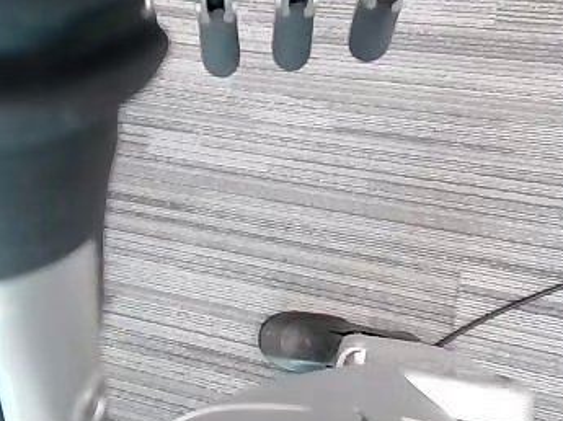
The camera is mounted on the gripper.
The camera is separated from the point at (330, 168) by 23.1 in.
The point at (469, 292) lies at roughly 22.0 in from the camera.
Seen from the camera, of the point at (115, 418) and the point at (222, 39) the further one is the point at (115, 418).
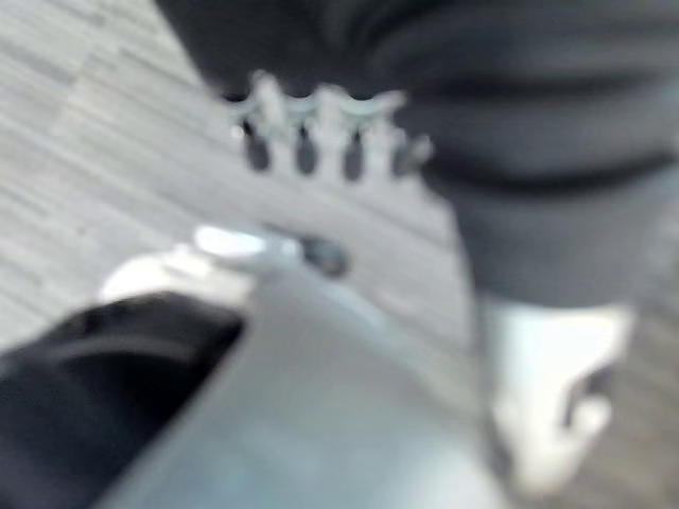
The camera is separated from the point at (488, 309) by 5.6 in.
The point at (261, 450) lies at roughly 6.1 in from the camera.
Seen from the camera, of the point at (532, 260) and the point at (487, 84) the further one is the point at (532, 260).
